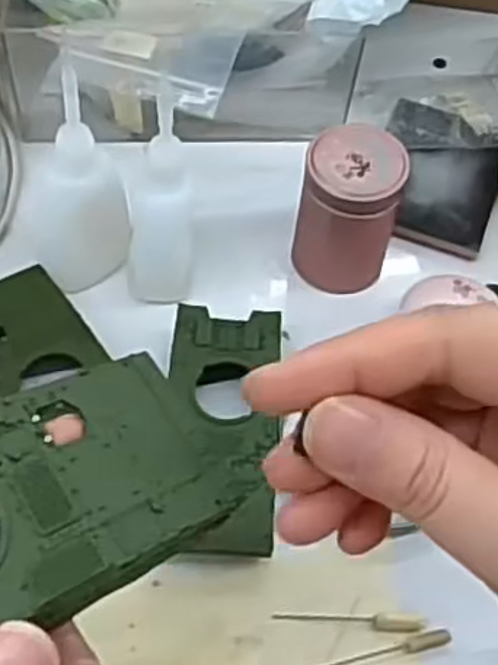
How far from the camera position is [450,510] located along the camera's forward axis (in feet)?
0.593

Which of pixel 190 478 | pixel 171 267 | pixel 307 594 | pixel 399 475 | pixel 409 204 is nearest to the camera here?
pixel 399 475

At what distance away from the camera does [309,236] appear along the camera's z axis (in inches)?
16.11

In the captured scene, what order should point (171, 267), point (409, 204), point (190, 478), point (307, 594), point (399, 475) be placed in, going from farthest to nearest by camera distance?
point (409, 204), point (171, 267), point (307, 594), point (190, 478), point (399, 475)

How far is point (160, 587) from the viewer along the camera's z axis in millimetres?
335

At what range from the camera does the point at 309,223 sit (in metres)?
0.406

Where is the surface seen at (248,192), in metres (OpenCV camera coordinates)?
(0.000, -0.073, 0.457)

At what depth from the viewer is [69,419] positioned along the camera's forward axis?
20.3 centimetres

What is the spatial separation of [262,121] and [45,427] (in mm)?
319

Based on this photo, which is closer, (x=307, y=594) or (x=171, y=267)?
(x=307, y=594)

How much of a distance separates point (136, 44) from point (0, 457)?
0.264 metres

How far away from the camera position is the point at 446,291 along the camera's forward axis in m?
0.397

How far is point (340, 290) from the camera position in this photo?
0.426 m

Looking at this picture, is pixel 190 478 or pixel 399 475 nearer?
pixel 399 475

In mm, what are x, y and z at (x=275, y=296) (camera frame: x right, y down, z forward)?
(13, -18, 425)

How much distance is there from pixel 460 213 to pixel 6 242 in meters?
0.225

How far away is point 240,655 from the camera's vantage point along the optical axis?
291 mm

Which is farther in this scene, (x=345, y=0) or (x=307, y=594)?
(x=345, y=0)

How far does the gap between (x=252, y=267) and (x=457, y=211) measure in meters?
0.111

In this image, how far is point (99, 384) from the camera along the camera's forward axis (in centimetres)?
21.3

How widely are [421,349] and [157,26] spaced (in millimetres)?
275

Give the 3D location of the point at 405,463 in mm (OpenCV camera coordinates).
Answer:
(32, 26, 184)
